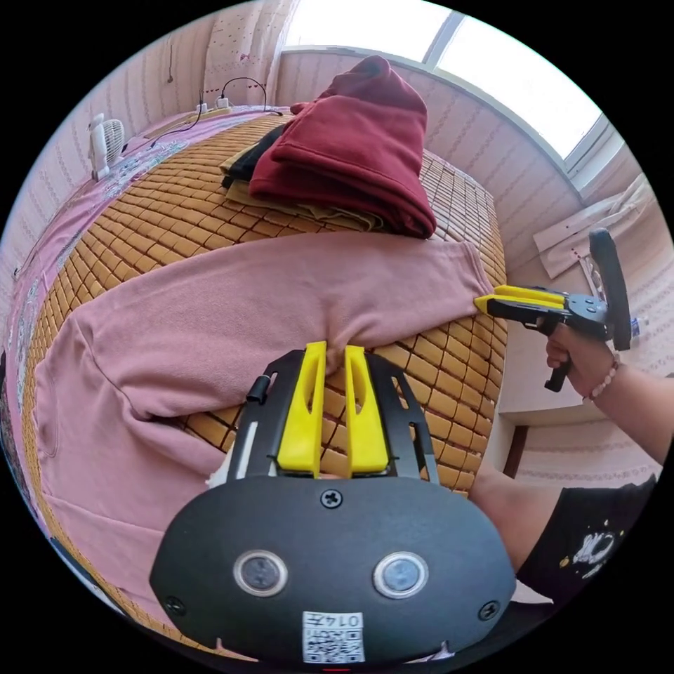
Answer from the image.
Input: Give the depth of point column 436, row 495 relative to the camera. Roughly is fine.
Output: 2 inches
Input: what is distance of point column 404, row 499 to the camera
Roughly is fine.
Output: 2 inches
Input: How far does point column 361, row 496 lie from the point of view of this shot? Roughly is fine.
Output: 2 inches
